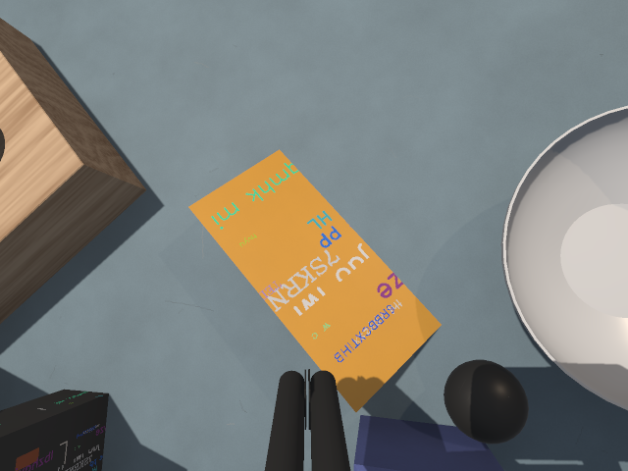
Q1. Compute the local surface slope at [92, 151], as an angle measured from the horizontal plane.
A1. 90°

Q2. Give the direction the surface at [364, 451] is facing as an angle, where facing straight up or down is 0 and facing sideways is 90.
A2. 90°

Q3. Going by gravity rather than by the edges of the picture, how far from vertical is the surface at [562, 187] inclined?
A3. 58°

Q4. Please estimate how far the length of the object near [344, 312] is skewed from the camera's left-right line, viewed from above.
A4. 49°

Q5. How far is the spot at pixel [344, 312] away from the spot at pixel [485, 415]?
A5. 8.5cm

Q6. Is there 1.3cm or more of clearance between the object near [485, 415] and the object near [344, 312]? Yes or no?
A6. Yes

